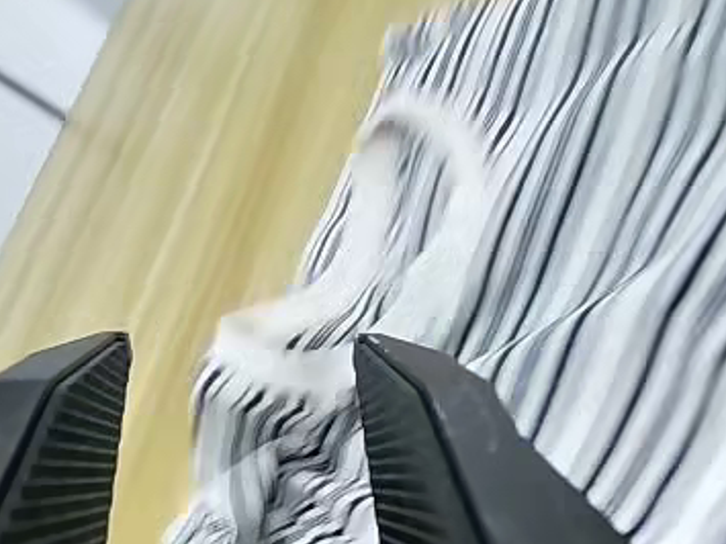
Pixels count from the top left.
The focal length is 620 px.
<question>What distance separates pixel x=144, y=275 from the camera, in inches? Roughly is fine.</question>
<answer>18 inches</answer>
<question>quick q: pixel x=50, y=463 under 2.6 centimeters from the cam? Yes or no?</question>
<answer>no</answer>
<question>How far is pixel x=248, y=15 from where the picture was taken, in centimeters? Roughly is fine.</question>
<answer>56 centimeters</answer>
